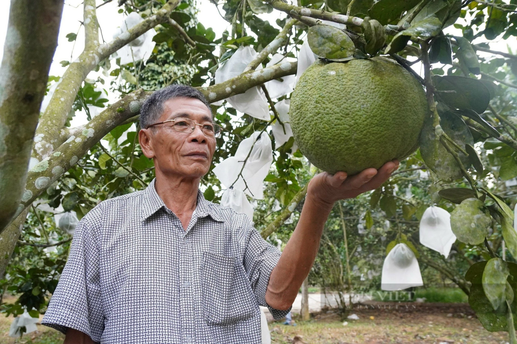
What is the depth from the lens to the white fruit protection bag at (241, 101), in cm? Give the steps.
Edge pixels: (246, 45), (263, 120)
Real size across the view ≈ 26.9 cm
Size in the image = √((263 − 246)² + (120 − 45)²) = 77 px
Focal length ≈ 430 px
Distance from the camera = focal length × real size / size in the image = 430 × 26.9 / 77 = 150.2 cm
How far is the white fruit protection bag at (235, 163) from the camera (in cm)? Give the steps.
Edge pixels: (256, 131), (255, 198)
Real size across the view ≈ 27.9 cm
Size in the image = √((256 − 255)² + (198 − 131)²) = 67 px
Distance from the camera = focal length × real size / size in the image = 430 × 27.9 / 67 = 179.1 cm
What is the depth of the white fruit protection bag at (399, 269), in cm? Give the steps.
Edge pixels: (401, 243), (401, 290)
Real size across the view ≈ 25.4 cm
Size in the image = 290 − 243 = 47 px
Distance from the camera = focal length × real size / size in the image = 430 × 25.4 / 47 = 232.4 cm
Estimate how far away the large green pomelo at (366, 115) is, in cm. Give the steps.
Edge pixels: (288, 113), (426, 113)
Real size across the view ≈ 19.8 cm
Size in the image = 426 − 288 = 138 px
Distance from the camera = focal length × real size / size in the image = 430 × 19.8 / 138 = 61.7 cm
